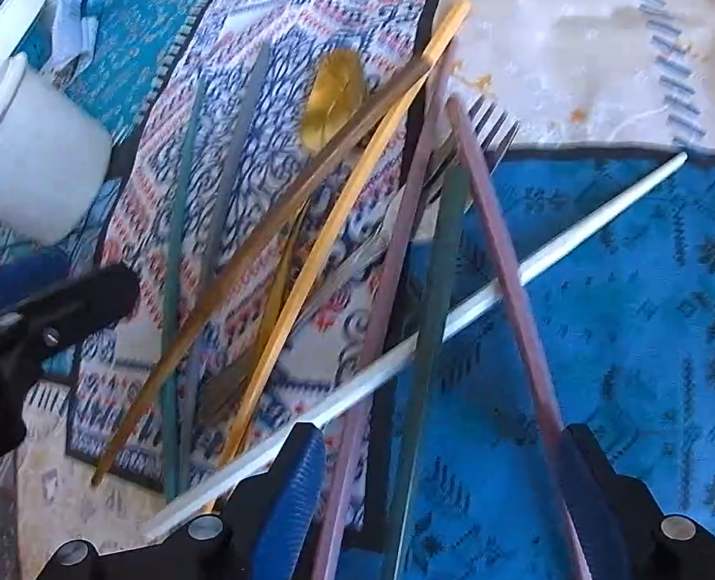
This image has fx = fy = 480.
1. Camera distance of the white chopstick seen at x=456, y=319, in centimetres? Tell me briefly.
The distance between the lens and the white chopstick seen at x=456, y=319 is 13.8 centimeters.
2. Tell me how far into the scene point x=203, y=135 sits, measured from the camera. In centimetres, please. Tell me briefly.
The distance from the camera to point x=203, y=135 is 22.9 centimeters.
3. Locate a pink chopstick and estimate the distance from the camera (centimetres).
x=512, y=302, 12.9 centimeters
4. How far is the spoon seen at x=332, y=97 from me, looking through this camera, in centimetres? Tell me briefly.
The spoon seen at x=332, y=97 sits 18.1 centimeters from the camera.
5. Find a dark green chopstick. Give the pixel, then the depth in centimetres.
x=427, y=348, 13.7 centimeters
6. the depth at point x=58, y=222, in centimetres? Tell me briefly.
From the viewpoint of this photo, point x=58, y=222 is 24.7 centimeters away.
